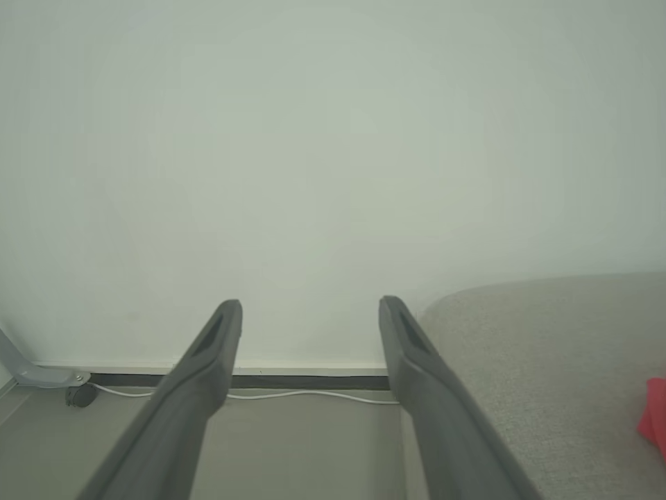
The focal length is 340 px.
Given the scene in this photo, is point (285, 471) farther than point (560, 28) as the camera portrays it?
Yes

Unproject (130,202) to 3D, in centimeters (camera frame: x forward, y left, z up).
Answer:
(55.4, 34.7, 8.1)

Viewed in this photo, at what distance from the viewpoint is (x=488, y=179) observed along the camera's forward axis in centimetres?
49.2

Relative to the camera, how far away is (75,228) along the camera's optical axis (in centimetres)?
58.8

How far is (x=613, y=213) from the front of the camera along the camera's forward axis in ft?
1.648

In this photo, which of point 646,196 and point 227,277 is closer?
point 646,196

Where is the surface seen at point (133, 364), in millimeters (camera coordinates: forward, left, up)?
(770, 475, -272)

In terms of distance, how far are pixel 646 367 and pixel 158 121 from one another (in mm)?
614

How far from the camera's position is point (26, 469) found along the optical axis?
2.021 ft

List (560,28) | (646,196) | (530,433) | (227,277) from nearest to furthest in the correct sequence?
(530,433)
(560,28)
(646,196)
(227,277)

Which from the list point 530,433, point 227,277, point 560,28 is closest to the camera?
point 530,433

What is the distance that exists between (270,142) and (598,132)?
42.8cm

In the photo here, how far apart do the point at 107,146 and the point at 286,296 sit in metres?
0.389

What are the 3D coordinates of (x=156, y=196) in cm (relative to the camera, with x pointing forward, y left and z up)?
(54.5, 29.6, 8.8)

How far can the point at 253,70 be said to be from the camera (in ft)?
1.443

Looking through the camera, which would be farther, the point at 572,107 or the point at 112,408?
the point at 112,408

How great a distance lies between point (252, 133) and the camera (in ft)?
1.584

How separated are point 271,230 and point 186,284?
21.7 centimetres

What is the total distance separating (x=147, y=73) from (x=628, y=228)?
715 mm

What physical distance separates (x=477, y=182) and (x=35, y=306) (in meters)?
0.920

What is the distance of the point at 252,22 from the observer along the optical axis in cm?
41.1

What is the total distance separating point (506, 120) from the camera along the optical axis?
0.452 metres

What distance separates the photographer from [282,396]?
0.727m
